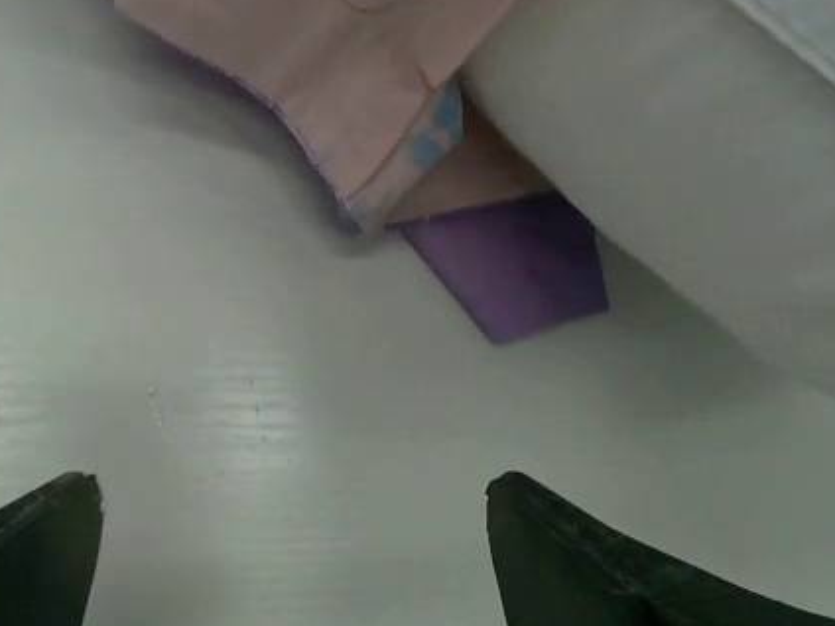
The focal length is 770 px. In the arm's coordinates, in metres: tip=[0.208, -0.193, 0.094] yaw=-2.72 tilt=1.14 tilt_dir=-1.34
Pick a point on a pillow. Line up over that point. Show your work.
Pillow: pixel (733, 180)
Going straight down, the gripper lands at: (189, 507)
Offset right in the picture ≈ 0.097 m
Offset up in the picture ≈ 0.069 m
Picture right, in the arm's axes = (cos(yaw), sin(yaw)) = (cos(-2.72), sin(-2.72)) = (-0.912, -0.409)
Picture up, in the arm's axes = (-sin(yaw), cos(yaw)) = (0.409, -0.912)
Move = offset right × picture right + offset up × picture up = 0.097 × (-0.912, -0.409) + 0.069 × (0.409, -0.912) = (-0.060, -0.103) m
Target = tip + move = (0.208, -0.193) + (-0.060, -0.103) = (0.148, -0.296) m
Distance to move = √((-0.060)² + (-0.103)²) = 0.119 m
Lined up before moving (within 0.02 m)? 0.119 ≥ 0.02, so no
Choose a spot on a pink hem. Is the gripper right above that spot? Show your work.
Pink hem: pixel (359, 101)
Going straight down, the gripper lands at: (189, 507)
Offset right in the picture ≈ 0.030 m
Offset up in the picture ≈ 0.108 m
Picture right, in the arm's axes = (cos(yaw), sin(yaw)) = (cos(-2.72), sin(-2.72)) = (-0.912, -0.409)
Picture up, in the arm's axes = (-sin(yaw), cos(yaw)) = (0.409, -0.912)
Move = offset right × picture right + offset up × picture up = 0.030 × (-0.912, -0.409) + 0.108 × (0.409, -0.912) = (0.017, -0.111) m
Target = tip + move = (0.208, -0.193) + (0.017, -0.111) = (0.225, -0.304) m
Distance to move = √(0.017² + (-0.111)²) = 0.112 m
Lined up (within 0.02 m)? 0.112 ≥ 0.02, so no
